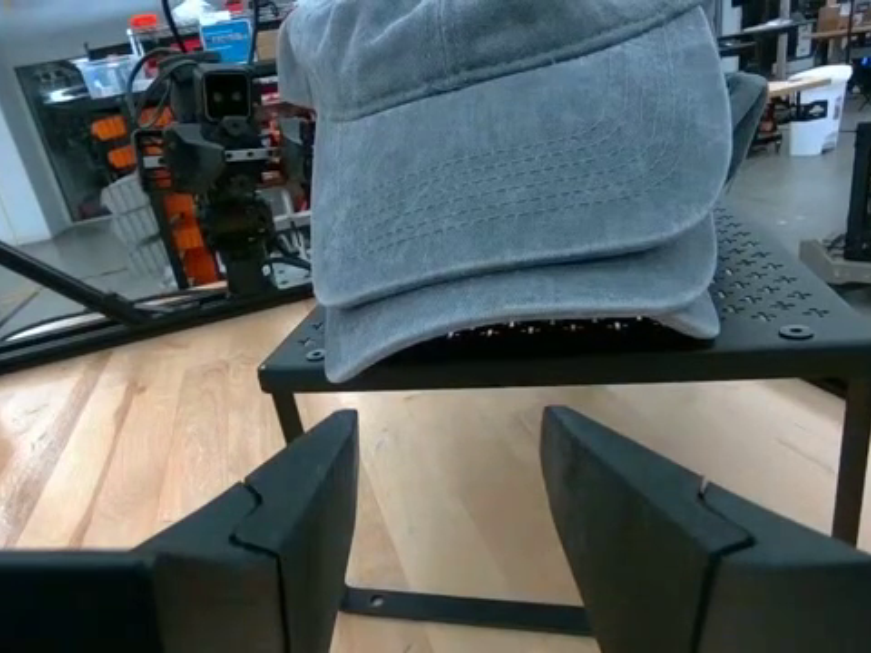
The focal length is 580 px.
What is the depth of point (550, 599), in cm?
27.5
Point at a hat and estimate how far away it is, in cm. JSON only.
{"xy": [523, 118], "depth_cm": 18.1}
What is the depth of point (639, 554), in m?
0.071
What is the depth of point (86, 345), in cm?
71.0
